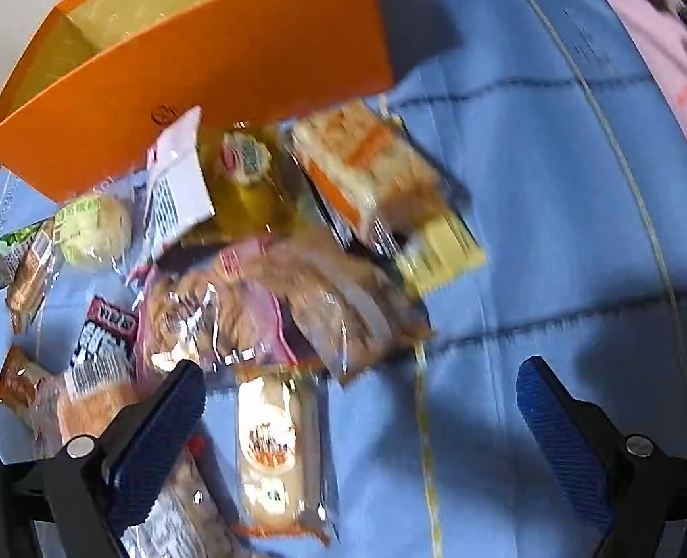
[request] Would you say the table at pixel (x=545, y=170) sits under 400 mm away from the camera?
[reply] yes
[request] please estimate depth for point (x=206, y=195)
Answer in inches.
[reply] roughly 7.9 in
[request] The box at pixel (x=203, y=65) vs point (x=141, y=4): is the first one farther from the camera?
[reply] no
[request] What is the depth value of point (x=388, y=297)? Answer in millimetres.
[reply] roughly 193 mm
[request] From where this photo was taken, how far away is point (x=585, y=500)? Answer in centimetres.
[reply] roughly 6.6 cm
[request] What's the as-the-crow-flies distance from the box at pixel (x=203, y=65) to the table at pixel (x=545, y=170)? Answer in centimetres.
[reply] roughly 22.4 cm
